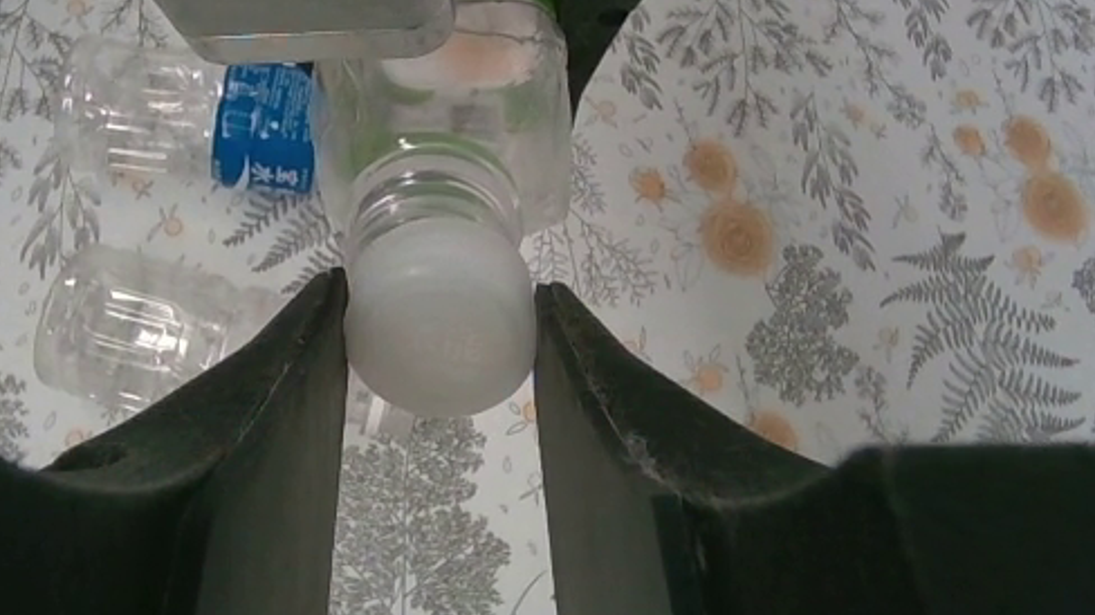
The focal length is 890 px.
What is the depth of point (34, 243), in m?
0.423
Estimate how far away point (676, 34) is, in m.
0.511
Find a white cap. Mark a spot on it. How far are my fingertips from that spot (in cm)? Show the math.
Where the fingertips would meet: at (442, 301), depth: about 14.9 cm
White cap: at (440, 331), depth: about 13.8 cm
Ahead = object depth - fingertip depth = 13.8 - 14.9 = -1.1 cm
Right of the fingertips: about 0.0 cm
Down from the fingertips: about 0.3 cm
Distance = sqrt(ahead^2 + right^2 + down^2) = sqrt((-1.1)^2 + 0.0^2 + 0.3^2) = 1.1 cm
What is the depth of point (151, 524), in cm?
5.1
